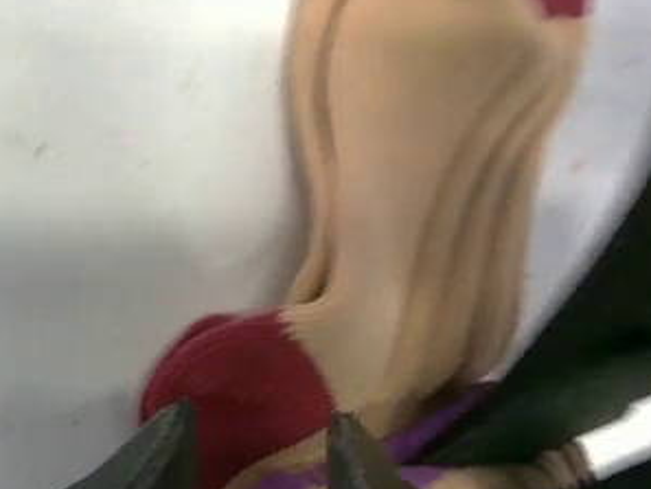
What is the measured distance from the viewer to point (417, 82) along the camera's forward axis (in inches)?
8.28

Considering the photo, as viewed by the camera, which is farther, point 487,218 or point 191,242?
point 487,218

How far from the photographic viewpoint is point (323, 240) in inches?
7.74

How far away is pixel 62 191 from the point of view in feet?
0.552

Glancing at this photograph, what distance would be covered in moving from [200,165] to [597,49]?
0.461ft

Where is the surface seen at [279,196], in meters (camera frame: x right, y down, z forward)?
(-0.011, -0.011, 0.199)

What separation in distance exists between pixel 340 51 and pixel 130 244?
0.215ft

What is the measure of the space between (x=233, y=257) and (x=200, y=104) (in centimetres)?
3.4

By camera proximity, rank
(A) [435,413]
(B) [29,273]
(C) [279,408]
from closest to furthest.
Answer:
(B) [29,273] → (C) [279,408] → (A) [435,413]

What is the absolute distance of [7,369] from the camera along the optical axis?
0.534 feet

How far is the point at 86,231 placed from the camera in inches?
6.75

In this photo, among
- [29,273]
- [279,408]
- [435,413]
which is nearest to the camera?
[29,273]

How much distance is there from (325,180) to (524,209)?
0.200ft

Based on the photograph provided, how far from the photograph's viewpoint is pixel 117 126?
175mm

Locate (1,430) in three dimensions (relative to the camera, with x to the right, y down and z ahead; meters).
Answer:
(-0.063, 0.036, 0.162)

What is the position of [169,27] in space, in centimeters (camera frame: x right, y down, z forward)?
(-3.2, -4.5, 18.1)

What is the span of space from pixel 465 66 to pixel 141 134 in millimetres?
84

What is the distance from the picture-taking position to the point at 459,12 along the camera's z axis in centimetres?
21.4

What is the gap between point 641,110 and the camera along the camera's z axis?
28.2 centimetres

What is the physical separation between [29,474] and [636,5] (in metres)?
0.226

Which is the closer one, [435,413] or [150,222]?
[150,222]

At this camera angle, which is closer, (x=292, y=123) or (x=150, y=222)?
(x=150, y=222)

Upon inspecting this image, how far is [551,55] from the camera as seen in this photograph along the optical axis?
226mm
